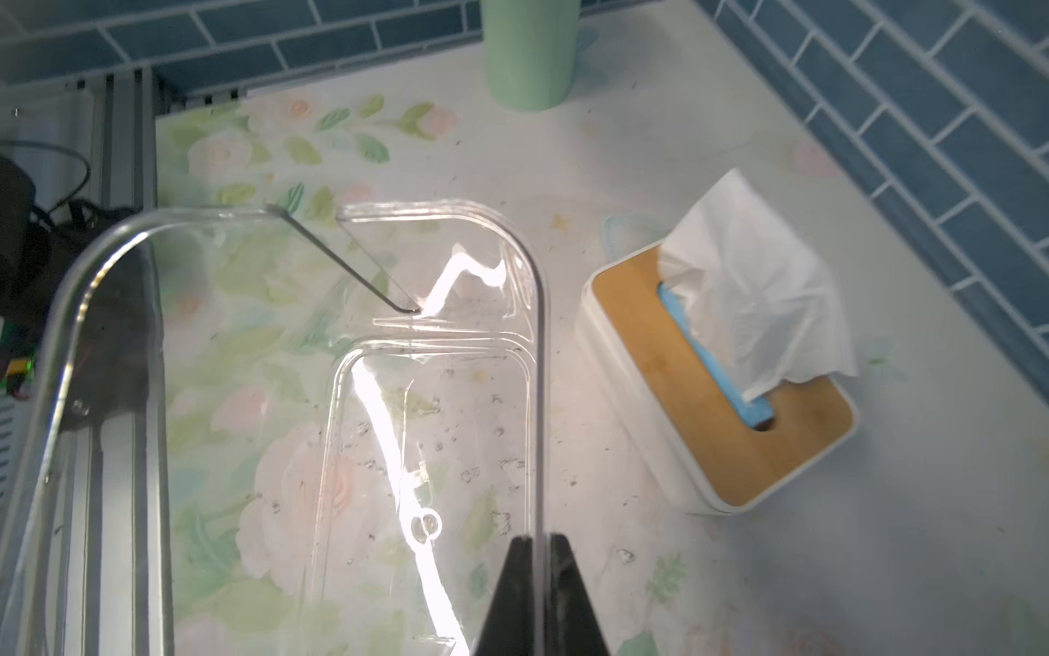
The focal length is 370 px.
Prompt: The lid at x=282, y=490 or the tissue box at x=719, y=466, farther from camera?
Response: The lid.

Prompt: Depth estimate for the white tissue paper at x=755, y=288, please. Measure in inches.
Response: 8.4 inches.

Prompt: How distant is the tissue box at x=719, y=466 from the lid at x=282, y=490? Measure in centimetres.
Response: 32.0 centimetres.

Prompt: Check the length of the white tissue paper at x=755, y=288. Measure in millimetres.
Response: 120 millimetres.

